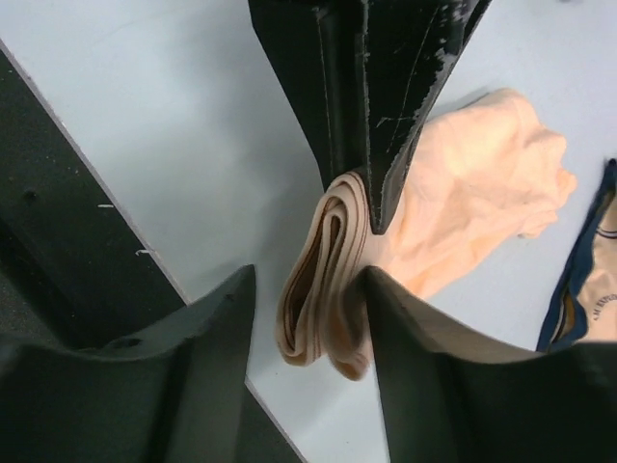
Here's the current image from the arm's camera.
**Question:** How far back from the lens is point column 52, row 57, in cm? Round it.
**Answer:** 14

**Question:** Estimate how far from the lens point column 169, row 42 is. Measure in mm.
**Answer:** 163

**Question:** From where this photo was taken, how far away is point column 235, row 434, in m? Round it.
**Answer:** 0.11

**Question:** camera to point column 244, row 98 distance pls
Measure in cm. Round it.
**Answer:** 18

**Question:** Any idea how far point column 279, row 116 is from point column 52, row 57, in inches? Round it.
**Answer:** 4

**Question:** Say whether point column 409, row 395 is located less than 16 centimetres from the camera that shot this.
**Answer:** yes

